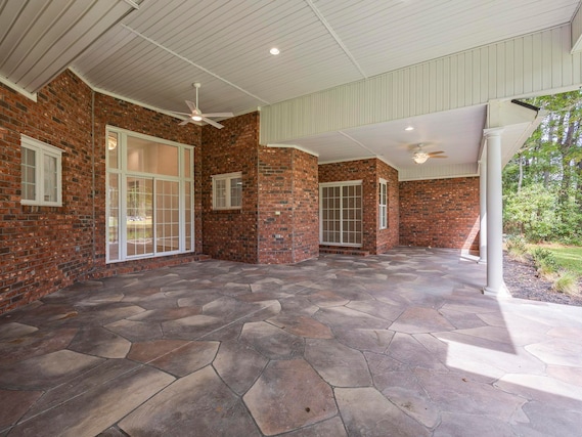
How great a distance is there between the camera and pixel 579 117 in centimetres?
999

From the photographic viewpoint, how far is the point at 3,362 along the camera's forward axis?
2.16 meters

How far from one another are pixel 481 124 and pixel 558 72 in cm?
163

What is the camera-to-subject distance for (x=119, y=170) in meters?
5.96

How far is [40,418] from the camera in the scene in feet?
5.22

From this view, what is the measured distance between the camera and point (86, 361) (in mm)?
2216

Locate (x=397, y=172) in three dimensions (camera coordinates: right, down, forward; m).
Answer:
(4.27, -1.86, 11.32)

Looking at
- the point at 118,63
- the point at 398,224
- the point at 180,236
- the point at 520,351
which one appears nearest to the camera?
the point at 520,351

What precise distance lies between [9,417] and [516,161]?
1996cm

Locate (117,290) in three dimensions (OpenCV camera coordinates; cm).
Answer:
(-288, 118, 438)

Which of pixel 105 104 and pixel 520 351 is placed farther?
pixel 105 104

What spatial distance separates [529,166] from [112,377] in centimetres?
1924

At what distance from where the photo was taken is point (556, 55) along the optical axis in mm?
3966

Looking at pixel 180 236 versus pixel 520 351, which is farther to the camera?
pixel 180 236

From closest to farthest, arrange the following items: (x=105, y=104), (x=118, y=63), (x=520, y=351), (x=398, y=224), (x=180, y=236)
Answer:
(x=520, y=351)
(x=118, y=63)
(x=105, y=104)
(x=180, y=236)
(x=398, y=224)

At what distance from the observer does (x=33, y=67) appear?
10.3ft

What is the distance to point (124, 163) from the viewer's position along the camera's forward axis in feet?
19.8

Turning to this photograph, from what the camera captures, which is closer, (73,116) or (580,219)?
(73,116)

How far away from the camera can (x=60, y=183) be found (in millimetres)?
4478

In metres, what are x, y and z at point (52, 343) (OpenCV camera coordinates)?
(-2.29, 1.20, 2.52)

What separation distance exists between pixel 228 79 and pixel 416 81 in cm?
345

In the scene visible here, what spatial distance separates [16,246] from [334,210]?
8250mm

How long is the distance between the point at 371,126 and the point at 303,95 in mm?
1699
